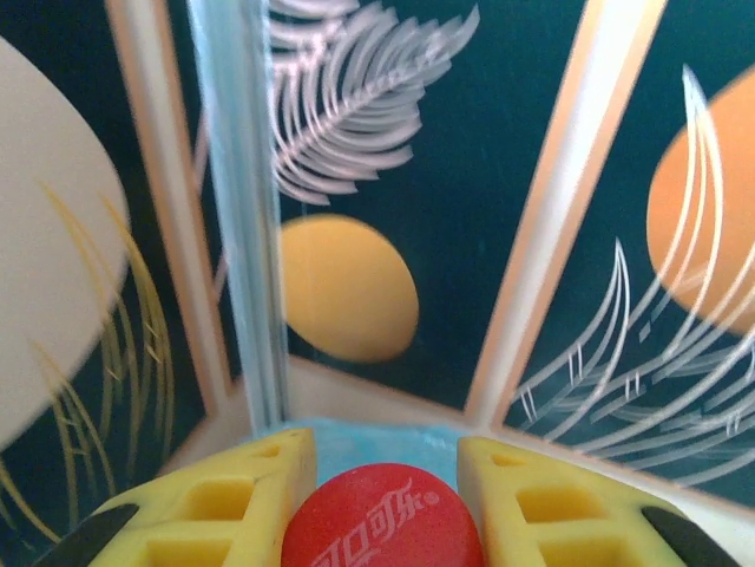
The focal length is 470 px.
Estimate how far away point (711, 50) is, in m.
0.266
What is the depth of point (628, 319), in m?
0.380
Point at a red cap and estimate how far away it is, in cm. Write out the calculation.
Position in the image: (379, 514)
Edges: (294, 515), (470, 515)
Apparent size = 470 - 294 = 176 px
True size: about 2.9 cm
Depth = focal length * true size / apparent size = 470 * 2.9 / 176 = 7.7 cm
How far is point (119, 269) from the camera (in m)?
0.327
